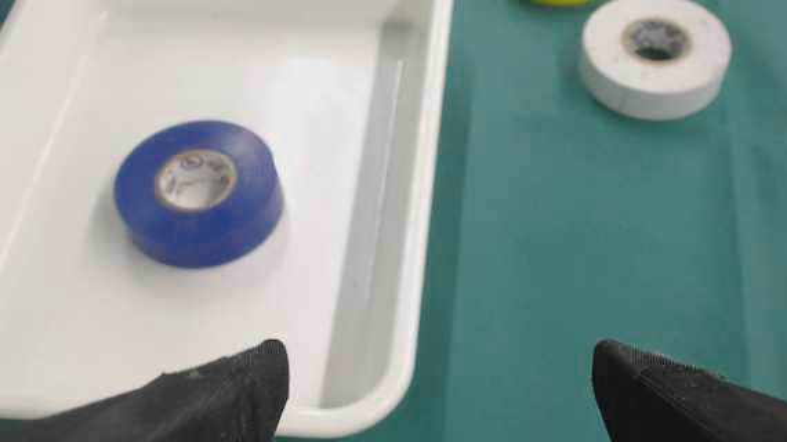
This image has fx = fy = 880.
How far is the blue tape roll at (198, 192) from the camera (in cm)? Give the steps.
Actual size: about 7.2 cm
Opposite edges: (124, 219), (275, 169)
Size in pixels = sqrt((275 - 124)^2 + (219 - 169)^2) = 159 px
Distance from the camera = focal length * actual size / size in pixels = 880 * 7.2 / 159 = 39.8 cm
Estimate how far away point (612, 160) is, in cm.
43.7
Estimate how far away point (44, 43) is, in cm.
45.2
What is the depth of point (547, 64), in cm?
47.4
